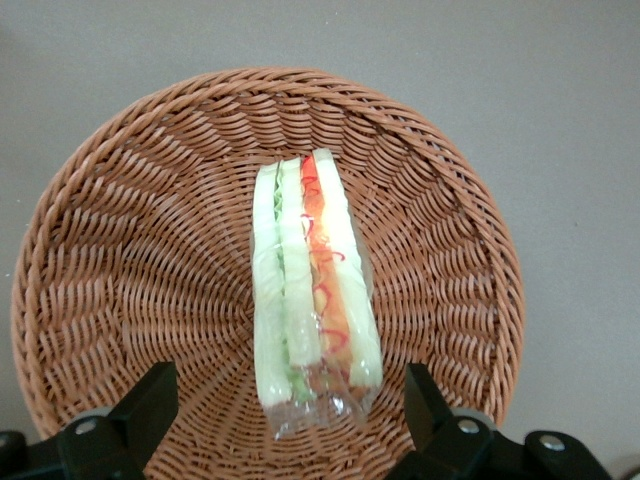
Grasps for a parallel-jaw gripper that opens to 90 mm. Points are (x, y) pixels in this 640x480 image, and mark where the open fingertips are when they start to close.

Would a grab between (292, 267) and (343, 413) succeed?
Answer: No

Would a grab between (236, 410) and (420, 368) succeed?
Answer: Yes

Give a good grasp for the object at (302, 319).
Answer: [[217, 324], [406, 280]]

